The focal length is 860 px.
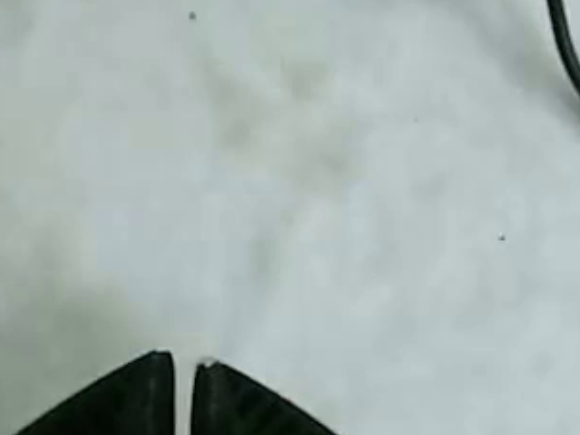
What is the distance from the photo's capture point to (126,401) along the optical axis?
12.1cm

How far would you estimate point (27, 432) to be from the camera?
0.112 m

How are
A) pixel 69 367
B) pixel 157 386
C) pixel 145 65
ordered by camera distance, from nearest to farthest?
1. pixel 157 386
2. pixel 69 367
3. pixel 145 65

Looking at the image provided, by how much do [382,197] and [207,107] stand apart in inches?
1.62

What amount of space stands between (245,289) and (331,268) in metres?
0.018

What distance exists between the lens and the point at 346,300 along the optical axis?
0.556ft

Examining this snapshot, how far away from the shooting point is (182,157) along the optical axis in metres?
0.178

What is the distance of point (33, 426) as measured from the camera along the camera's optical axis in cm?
11.5

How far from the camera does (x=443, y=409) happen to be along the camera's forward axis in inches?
6.43

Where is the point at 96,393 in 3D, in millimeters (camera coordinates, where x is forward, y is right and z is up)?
(122, -28, -26)

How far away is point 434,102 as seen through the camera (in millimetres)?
188

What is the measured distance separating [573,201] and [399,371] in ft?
0.167

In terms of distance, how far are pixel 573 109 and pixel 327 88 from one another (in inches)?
2.03

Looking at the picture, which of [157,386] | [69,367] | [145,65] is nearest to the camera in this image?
[157,386]

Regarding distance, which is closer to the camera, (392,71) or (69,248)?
(69,248)

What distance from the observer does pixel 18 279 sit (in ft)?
0.541

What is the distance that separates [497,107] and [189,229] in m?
0.070

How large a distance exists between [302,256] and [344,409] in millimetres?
31

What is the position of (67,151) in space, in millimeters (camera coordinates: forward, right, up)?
(176, -46, 14)

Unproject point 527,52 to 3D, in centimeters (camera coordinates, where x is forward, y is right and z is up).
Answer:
(19.4, 5.1, 3.5)

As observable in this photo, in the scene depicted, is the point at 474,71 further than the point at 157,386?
Yes

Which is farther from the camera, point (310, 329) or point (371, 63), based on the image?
point (371, 63)

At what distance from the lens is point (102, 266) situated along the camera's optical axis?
0.549 ft
